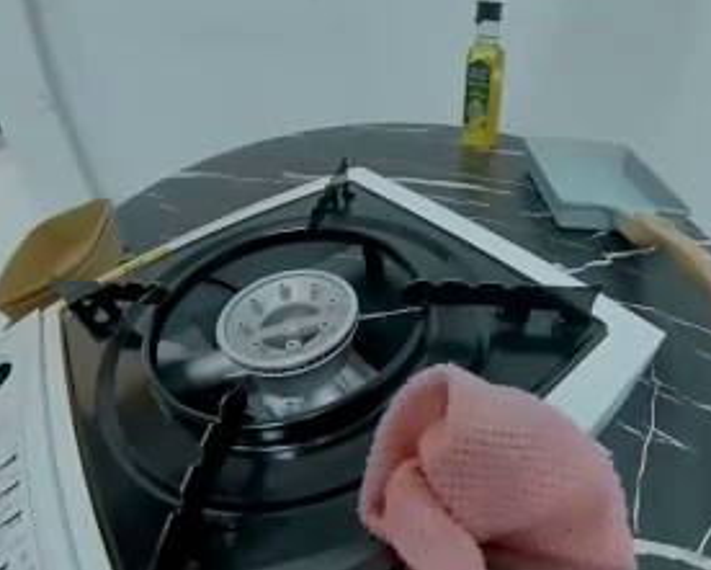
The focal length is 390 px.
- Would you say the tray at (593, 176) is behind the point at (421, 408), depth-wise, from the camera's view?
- yes
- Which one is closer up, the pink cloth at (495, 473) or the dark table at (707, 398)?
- The nearer one is the pink cloth.
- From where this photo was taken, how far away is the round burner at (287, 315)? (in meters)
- Looks like 0.199 meters.
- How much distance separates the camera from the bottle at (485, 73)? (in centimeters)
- About 50.8 centimeters from the camera.
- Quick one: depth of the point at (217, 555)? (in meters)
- Around 0.103 meters.
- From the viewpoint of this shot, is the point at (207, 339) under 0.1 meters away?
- no
